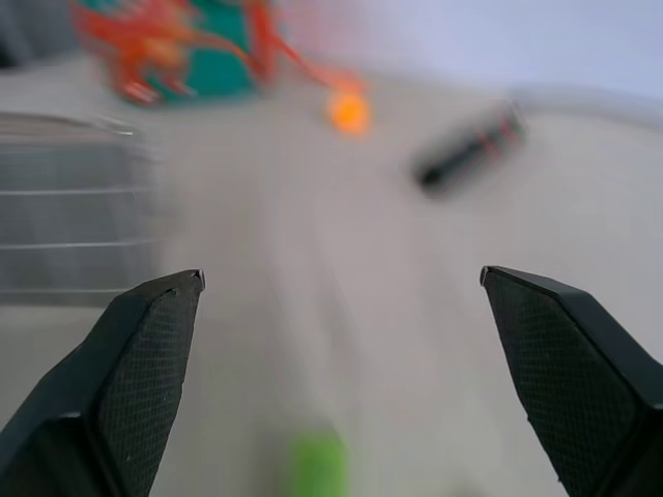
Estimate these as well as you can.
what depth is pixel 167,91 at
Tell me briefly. Its depth is about 55.0 cm.
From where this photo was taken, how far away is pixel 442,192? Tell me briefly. I'd say 37.3 cm.
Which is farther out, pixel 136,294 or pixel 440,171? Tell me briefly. Pixel 440,171 is deeper.
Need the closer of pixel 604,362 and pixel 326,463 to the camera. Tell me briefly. Pretty sure it's pixel 604,362.
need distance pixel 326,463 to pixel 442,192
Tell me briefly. Around 25.9 cm.
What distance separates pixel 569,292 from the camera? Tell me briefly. Pixel 569,292 sits about 7.6 cm away.
